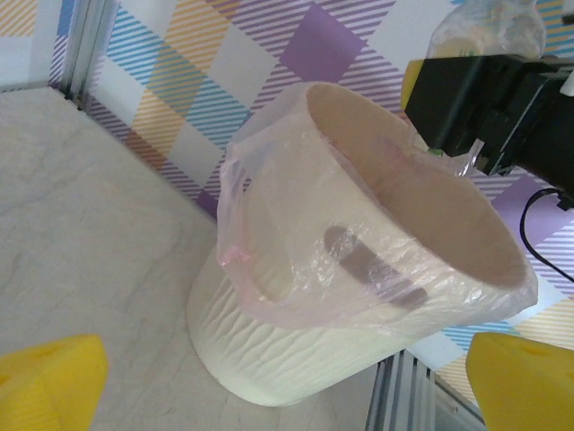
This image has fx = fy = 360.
Of the bin at (298, 353) and the spot at (159, 313), which sits deeper in the scene? Use a full sentence.
Out of the bin at (298, 353) and the spot at (159, 313), the one further from the camera is the spot at (159, 313).
What depth does the camera see the spot at (408, 218) at in centimeters? Use a full sentence.
In this image, the depth of the spot at (408, 218) is roughly 47cm.
Please estimate how far the spot at (139, 398) lies from the bin at (298, 353). Measure in centimeters. Use a full sentence.
The Euclidean distance from the spot at (139, 398) to the bin at (298, 353) measures 17cm.
Report the depth value at the spot at (519, 255). Measure in centimeters. Use a full sentence.
Along the camera's viewing axis, the spot at (519, 255) is 34cm out.
